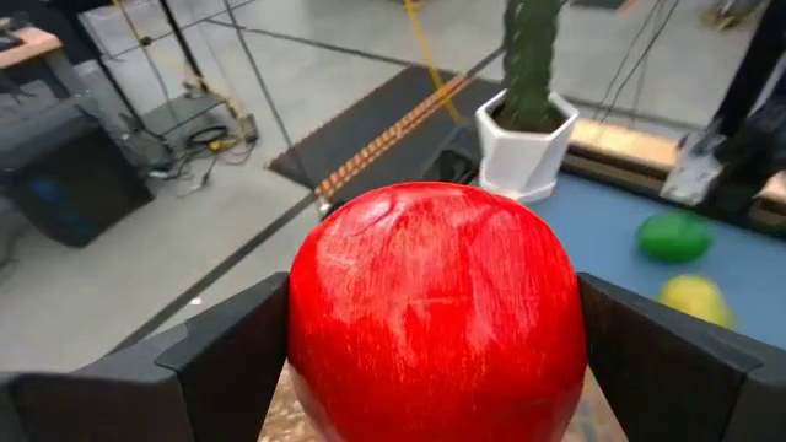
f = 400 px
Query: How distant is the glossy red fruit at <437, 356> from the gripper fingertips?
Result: 1.3 inches in a straight line.
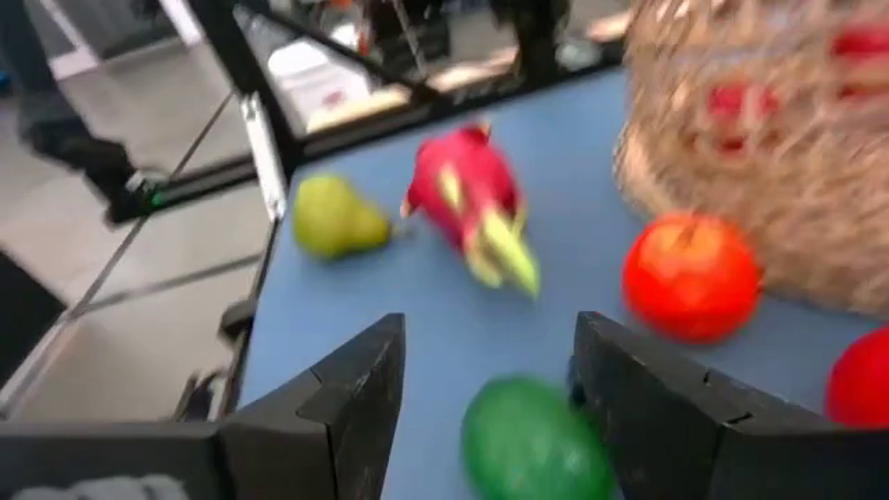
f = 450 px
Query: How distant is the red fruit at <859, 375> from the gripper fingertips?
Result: 7.6 inches in a straight line.
